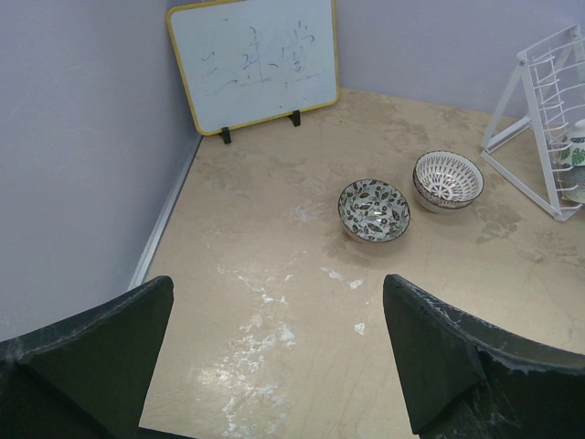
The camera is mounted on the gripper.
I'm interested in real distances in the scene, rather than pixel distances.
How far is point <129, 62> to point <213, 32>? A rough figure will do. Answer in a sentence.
The vector from point <129, 62> to point <213, 32> has a length of 0.17 m.
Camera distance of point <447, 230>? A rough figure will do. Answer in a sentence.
The depth of point <447, 230> is 0.63 m.
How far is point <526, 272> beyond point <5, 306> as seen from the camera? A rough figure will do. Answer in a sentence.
The difference in camera distance, point <526, 272> minus point <5, 306>, is 0.25 m.
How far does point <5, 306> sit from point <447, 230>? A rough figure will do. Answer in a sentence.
As the crow flies, point <447, 230> to point <5, 306> is 0.62 m.
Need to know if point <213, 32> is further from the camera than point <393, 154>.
No
